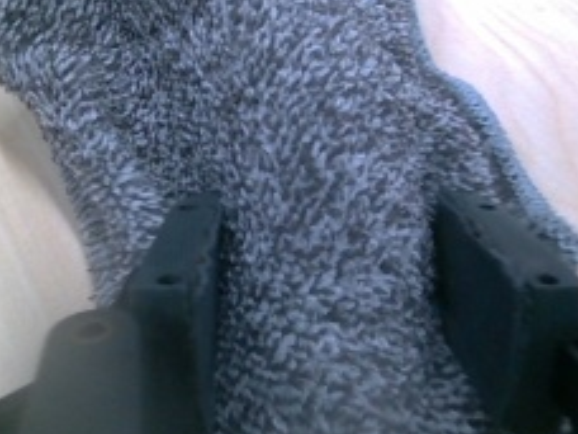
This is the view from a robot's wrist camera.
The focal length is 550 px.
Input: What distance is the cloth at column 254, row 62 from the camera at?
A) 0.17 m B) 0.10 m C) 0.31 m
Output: B
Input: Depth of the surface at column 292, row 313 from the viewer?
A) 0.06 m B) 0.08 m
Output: B
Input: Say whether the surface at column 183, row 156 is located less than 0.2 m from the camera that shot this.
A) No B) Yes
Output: B
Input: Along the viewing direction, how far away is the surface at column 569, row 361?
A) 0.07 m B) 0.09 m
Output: A
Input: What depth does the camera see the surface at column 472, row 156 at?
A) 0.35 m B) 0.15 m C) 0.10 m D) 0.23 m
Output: C
